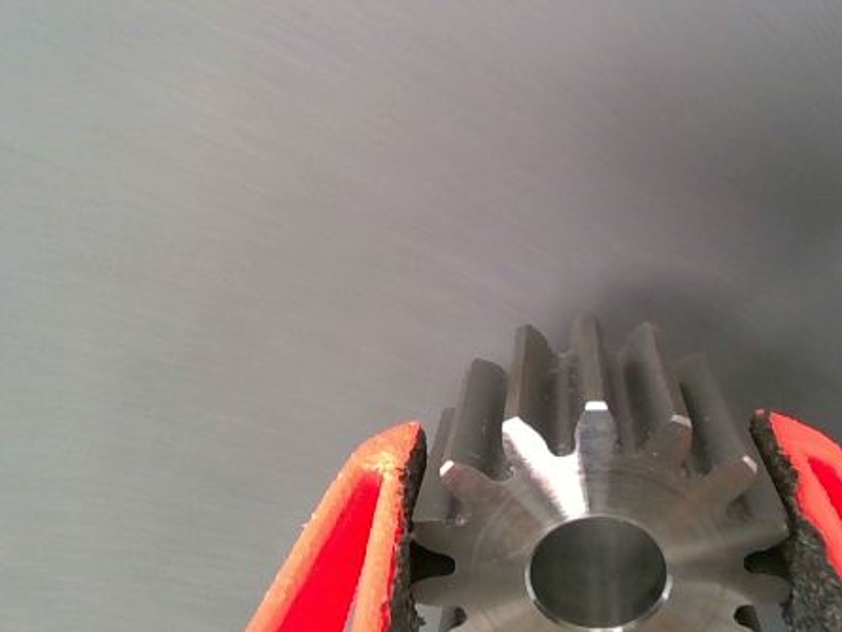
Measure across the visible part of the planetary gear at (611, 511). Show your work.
Real size ~ 3.9 cm
Edges: (414, 516), (782, 508)
Apparent size = sqrt((782 - 414)**2 + (516 - 508)**2) = 368 px
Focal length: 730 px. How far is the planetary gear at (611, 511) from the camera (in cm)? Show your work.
Distance from the camera = focal length * real size / apparent size = 730 * 3.9 / 368 = 7.7 cm
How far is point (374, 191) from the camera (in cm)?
12.5
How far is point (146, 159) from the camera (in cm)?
12.5
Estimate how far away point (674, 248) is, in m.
0.125
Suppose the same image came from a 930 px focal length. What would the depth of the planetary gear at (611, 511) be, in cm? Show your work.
Distance from the camera = focal length * real size / apparent size = 930 * 3.9 / 368 = 9.9 cm
